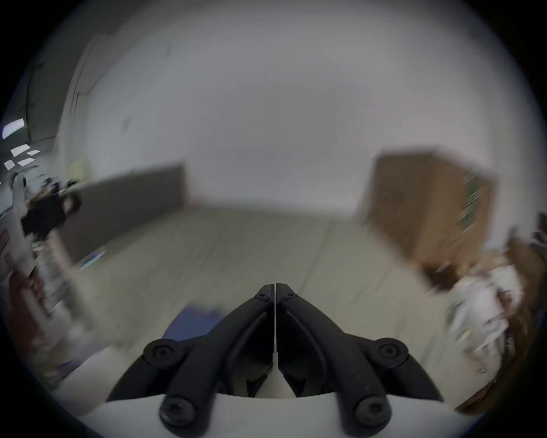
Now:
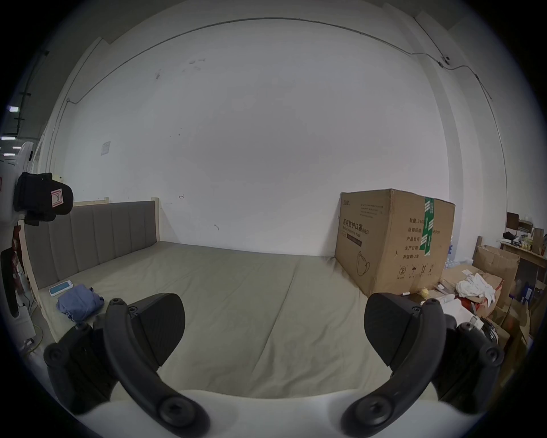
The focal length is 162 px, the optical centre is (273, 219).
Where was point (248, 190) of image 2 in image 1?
[280, 145]
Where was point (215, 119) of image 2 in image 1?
[238, 75]
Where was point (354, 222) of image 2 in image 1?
[393, 182]
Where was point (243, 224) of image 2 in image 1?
[275, 181]
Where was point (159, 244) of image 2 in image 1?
[188, 203]
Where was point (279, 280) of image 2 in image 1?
[312, 239]
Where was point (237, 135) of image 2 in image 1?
[264, 89]
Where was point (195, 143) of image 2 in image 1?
[220, 102]
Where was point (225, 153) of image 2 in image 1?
[253, 109]
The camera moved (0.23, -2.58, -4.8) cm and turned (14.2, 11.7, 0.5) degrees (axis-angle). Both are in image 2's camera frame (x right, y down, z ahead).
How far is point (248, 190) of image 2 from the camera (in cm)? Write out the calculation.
Match in image 1: (280, 145)
Lens distortion: small
Without the rotation = (280, 145) rotated by (-14.2, -11.7, -0.5) degrees = (247, 189)
Shift in x = 247 - 248 = -1 px, too small to triangulate
Estimated depth: about 117.1 cm
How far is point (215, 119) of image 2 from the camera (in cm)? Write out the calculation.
Match in image 1: (238, 75)
Lens distortion: too large to triangulate
Estimated depth: about 110.7 cm
